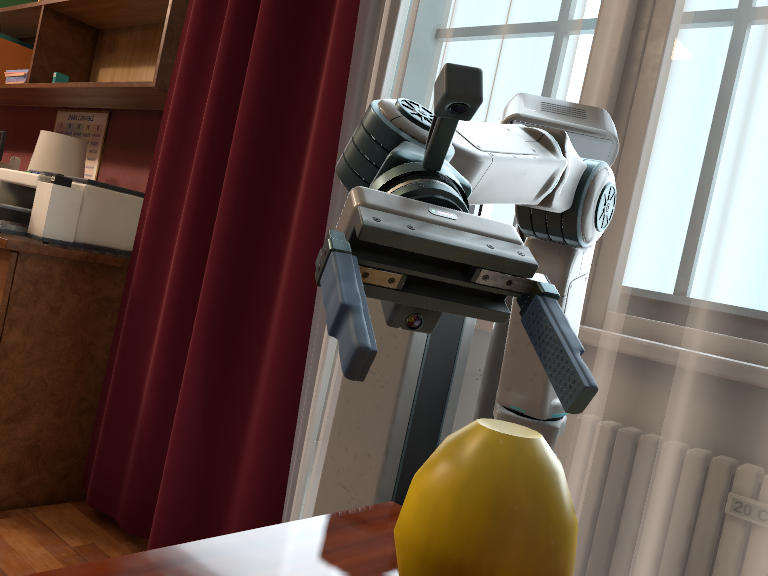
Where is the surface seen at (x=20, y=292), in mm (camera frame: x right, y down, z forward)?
(-986, 12, 1881)

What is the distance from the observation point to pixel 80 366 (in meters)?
2.051

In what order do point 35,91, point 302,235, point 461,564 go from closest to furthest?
point 461,564 < point 302,235 < point 35,91

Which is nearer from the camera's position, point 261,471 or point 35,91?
point 261,471

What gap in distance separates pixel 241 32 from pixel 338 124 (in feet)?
1.540

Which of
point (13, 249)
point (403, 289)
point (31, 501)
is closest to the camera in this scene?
point (403, 289)

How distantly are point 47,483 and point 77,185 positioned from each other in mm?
878

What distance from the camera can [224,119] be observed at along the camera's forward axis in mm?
1827

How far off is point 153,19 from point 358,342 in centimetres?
255.7

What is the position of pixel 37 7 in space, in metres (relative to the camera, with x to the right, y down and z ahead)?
(-1.342, -1.087, 2.688)

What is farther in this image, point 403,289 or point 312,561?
point 403,289

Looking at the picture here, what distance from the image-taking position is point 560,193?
2.341ft

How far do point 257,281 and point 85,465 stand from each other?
2.945ft

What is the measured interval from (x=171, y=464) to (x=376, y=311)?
963 mm

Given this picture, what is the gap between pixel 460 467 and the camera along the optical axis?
279mm

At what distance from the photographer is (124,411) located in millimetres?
1961

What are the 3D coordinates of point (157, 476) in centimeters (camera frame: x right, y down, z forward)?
(-61.1, 50.9, 187.2)

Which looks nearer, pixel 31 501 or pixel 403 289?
pixel 403 289

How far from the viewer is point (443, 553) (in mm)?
268

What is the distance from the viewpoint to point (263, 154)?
1694mm

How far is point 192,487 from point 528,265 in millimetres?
1491

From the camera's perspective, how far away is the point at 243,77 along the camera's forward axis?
72.17 inches

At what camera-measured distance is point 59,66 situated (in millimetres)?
2720
